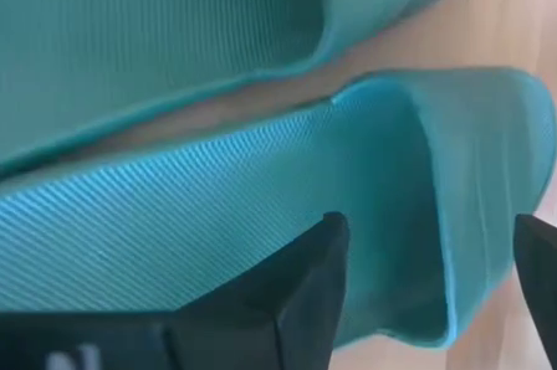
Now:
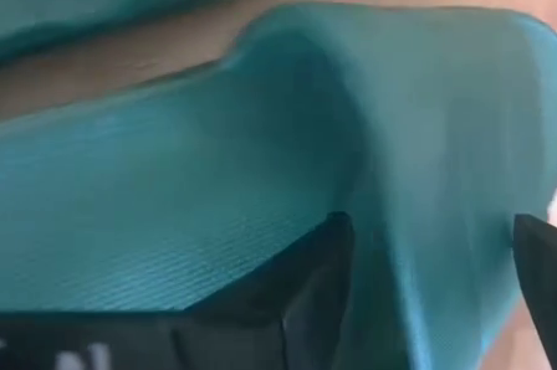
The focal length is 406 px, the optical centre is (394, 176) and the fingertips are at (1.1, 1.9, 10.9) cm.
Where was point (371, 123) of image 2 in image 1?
[431, 148]
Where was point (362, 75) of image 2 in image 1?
[425, 114]
